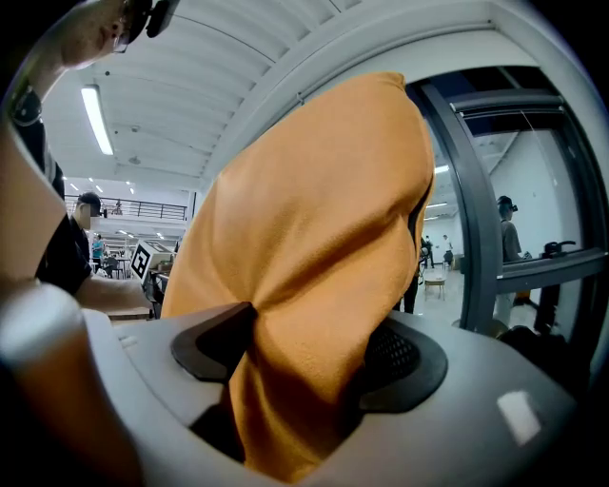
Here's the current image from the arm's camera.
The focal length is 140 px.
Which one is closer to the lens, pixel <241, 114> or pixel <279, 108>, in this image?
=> Pixel <279, 108>
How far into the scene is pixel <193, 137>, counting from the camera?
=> About 1.5 m
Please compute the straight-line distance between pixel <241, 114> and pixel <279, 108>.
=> About 0.5 m
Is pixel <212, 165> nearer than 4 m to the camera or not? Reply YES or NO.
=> YES
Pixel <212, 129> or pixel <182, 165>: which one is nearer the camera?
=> Pixel <212, 129>
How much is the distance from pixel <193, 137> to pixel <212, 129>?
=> About 0.3 m
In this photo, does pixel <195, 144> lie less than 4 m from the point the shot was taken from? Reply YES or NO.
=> YES
